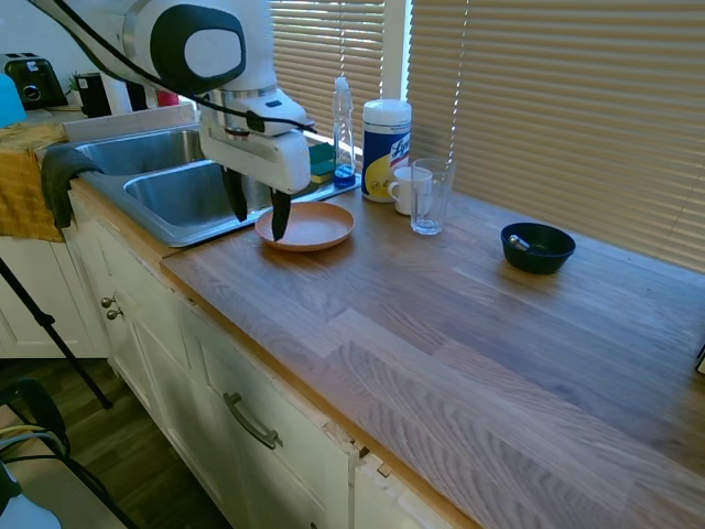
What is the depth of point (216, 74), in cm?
46.3
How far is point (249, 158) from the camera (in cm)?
59.7
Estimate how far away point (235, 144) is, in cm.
60.6
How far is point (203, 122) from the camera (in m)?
0.63
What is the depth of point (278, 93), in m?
0.57
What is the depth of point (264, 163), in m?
0.58
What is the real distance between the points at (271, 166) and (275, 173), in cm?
1.0
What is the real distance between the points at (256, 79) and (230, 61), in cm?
6.1
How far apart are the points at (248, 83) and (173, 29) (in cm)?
11.6
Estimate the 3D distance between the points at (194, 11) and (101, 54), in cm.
13.1
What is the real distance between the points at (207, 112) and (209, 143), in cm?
4.6
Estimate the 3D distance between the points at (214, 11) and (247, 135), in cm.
15.4
